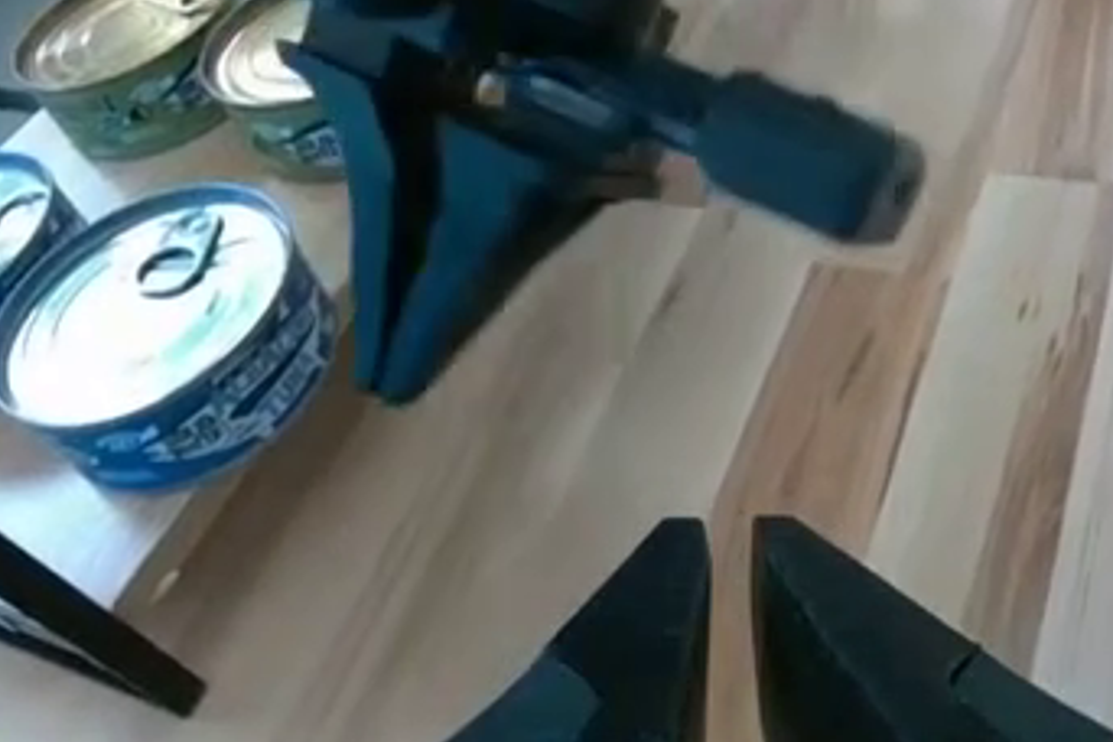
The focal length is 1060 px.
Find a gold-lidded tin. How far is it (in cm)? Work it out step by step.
Pixel: (109, 50)
Edges: (46, 107), (217, 22)
Span in the image = √((217 - 46)² + (107 - 22)²) = 191 px
True span ≈ 6.7 cm
Depth = focal length × true span / span in the image = 1060 × 6.7 / 191 = 37.2 cm
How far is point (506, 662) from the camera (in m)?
0.272
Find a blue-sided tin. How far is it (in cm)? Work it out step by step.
Pixel: (167, 327)
Edges: (33, 429), (302, 256)
Span in the image = √((302 - 33)² + (429 - 256)²) = 320 px
True span ≈ 7.7 cm
Depth = focal length × true span / span in the image = 1060 × 7.7 / 320 = 25.5 cm
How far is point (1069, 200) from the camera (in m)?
0.328
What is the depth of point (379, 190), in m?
0.225
